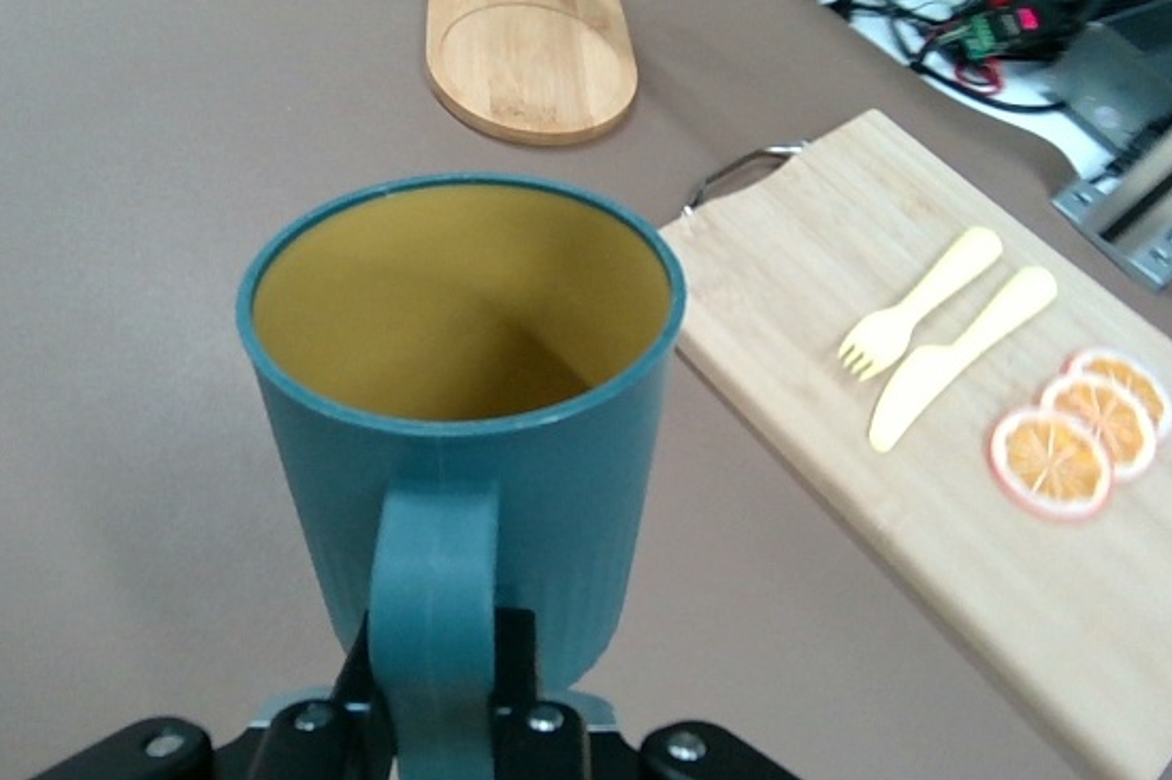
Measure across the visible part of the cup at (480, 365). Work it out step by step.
Actual span ≈ 10.9 cm
Edges: (422, 178), (577, 677)
Span in the image = √((577 - 422)² + (677 - 178)²) = 523 px
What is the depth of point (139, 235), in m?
0.433
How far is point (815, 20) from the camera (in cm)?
61.3
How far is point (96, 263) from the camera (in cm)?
42.1
